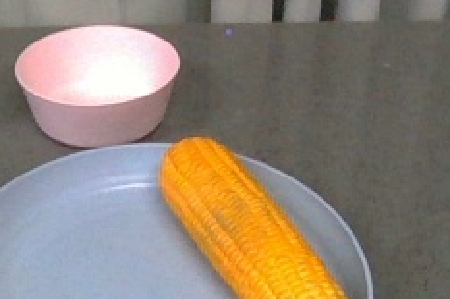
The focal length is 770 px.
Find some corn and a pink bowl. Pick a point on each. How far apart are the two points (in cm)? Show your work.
Corn: pixel (230, 215), depth ≈ 41.2 cm
Pink bowl: pixel (97, 81), depth ≈ 61.1 cm
Offset in the image plane ≈ 11.9 cm
Depth offset = 61.1 - 41.2 = 19.9 cm
Straight-line distance = sqrt(offset in the image plane^2 + depth offset^2) = sqrt(11.9^2 + 19.9^2) = 23.2 cm
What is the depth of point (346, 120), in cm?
58.3
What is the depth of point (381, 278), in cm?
43.8
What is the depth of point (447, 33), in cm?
71.3
